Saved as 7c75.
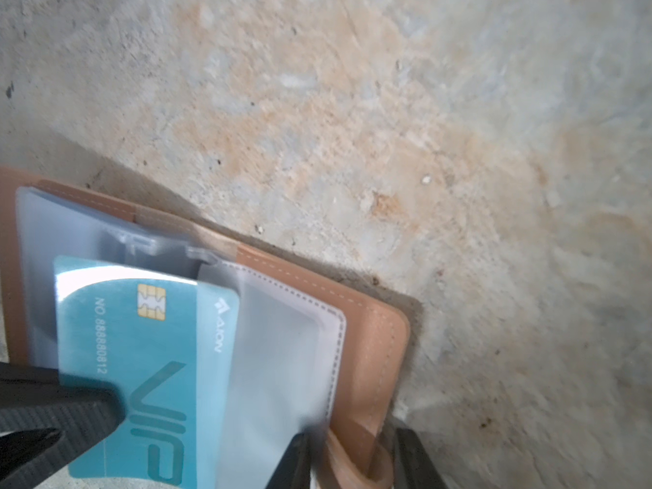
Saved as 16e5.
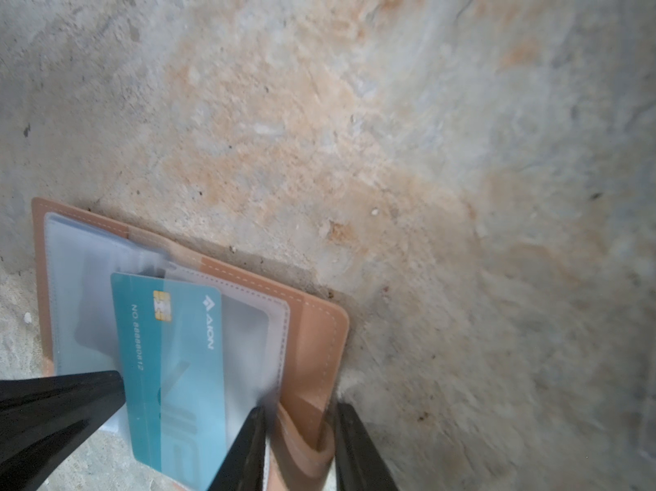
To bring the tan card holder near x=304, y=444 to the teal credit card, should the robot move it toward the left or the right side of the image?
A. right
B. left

B. left

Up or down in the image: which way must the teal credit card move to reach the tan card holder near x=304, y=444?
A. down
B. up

A. down

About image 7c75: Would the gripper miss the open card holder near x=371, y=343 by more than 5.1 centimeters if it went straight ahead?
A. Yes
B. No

B. No

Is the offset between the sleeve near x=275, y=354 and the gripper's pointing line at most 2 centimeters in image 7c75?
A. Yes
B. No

B. No

